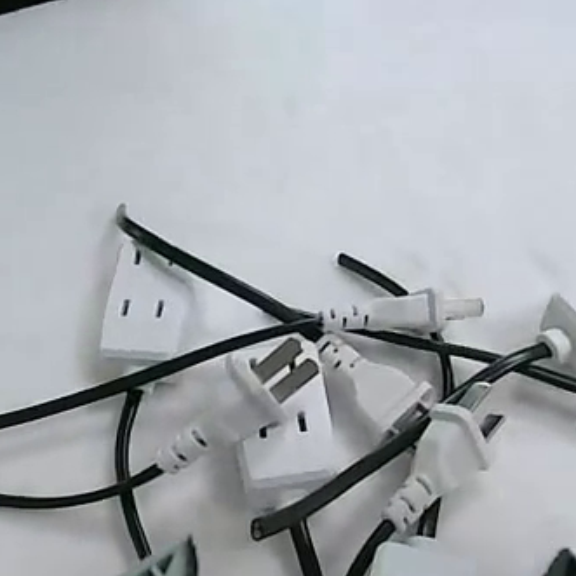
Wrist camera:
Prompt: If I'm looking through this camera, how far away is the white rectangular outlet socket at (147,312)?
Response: Approximately 24.2 centimetres.

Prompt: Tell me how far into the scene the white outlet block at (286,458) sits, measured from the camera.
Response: About 21.3 centimetres.

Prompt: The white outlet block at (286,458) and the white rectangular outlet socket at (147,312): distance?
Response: About 6.6 centimetres apart.

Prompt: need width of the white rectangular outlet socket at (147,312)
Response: Close to 2.6 centimetres.

